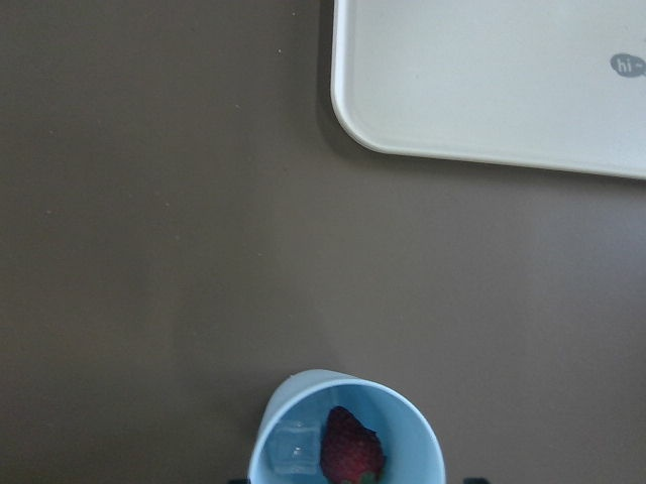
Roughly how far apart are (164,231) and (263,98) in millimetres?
94

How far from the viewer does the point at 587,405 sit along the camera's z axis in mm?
287

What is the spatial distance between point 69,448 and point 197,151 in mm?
167

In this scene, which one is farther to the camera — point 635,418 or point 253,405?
point 635,418

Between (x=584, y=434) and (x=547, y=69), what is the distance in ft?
0.75

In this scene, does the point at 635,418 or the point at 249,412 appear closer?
the point at 249,412

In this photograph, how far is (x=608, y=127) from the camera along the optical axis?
304mm

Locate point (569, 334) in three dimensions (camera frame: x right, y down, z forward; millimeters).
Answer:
(151, 55, 288)

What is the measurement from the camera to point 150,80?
10.15 inches

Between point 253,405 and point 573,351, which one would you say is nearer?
point 253,405

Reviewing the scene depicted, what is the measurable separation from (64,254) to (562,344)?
290 millimetres

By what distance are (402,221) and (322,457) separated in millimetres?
136

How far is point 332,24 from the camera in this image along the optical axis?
27.8cm

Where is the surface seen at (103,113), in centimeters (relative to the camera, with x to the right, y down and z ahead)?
(-11.8, -7.1, 25.2)

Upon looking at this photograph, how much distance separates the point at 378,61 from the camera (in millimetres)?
281

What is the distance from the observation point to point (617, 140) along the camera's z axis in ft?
1.00

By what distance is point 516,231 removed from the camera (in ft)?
0.94

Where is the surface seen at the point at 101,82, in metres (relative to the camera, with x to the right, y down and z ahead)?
(-0.120, -0.088, 0.253)

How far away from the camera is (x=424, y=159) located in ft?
0.92

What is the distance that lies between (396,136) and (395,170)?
2.1 centimetres

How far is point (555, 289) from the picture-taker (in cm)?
28.9
